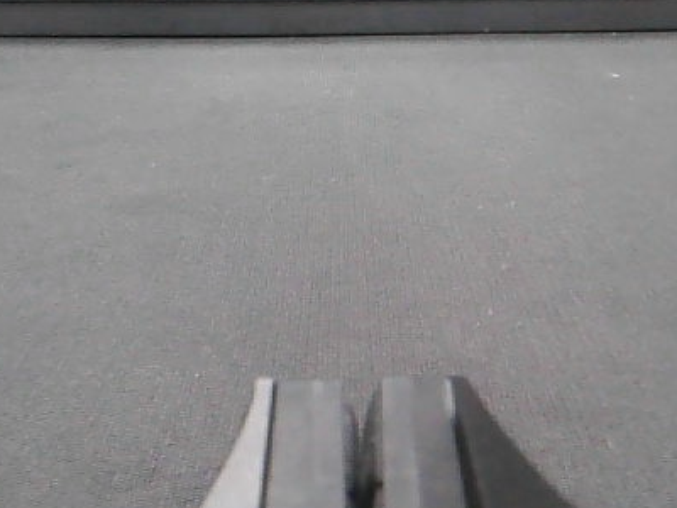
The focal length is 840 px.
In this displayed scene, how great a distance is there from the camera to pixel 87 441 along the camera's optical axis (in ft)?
1.131

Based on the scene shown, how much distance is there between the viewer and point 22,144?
652mm

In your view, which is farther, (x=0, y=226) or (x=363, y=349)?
(x=0, y=226)

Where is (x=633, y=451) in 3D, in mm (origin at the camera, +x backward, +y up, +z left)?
(-331, -77, -115)

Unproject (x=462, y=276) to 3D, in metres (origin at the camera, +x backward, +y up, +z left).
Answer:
(-0.455, -0.012, -0.068)

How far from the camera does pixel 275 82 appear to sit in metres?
0.791

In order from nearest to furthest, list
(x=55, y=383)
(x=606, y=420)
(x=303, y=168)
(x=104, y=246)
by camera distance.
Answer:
(x=606, y=420) < (x=55, y=383) < (x=104, y=246) < (x=303, y=168)

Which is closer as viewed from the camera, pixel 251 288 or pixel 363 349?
pixel 363 349

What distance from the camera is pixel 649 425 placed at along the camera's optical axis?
344 millimetres

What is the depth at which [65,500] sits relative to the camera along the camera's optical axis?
0.317 metres

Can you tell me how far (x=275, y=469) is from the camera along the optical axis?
0.309 ft

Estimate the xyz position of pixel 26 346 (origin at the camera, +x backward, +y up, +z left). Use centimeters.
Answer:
(-40.7, -4.4, 14.8)

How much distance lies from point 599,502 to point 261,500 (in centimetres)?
25.0

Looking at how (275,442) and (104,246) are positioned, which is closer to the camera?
(275,442)

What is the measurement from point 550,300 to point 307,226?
16.1 centimetres

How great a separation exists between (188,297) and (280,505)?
364mm

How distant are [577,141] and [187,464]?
0.423m

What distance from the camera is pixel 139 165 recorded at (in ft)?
2.013

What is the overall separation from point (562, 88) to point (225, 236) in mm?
389

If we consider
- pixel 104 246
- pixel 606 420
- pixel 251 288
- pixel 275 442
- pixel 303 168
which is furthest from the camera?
pixel 303 168

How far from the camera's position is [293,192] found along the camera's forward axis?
56.6 cm

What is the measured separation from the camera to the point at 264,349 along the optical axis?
399mm

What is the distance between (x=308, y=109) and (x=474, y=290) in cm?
32.7
